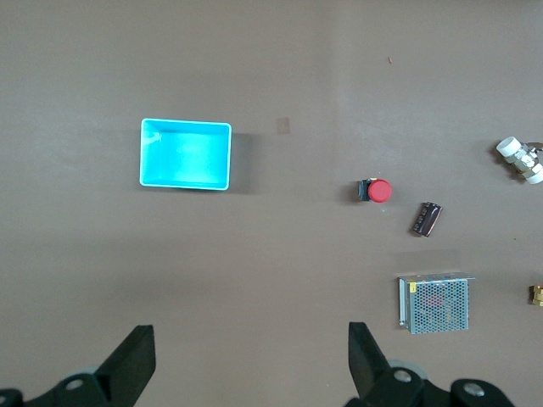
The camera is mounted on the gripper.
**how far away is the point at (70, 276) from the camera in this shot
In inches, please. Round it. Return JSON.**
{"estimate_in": 24}

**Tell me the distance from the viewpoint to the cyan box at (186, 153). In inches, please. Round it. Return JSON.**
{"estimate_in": 24}

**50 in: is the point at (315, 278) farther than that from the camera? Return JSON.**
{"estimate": false}

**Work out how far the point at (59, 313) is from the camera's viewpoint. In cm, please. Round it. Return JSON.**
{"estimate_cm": 61}

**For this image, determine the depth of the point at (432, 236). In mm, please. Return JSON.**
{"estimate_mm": 626}

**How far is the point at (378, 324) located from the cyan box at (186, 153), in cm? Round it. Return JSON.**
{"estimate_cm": 49}

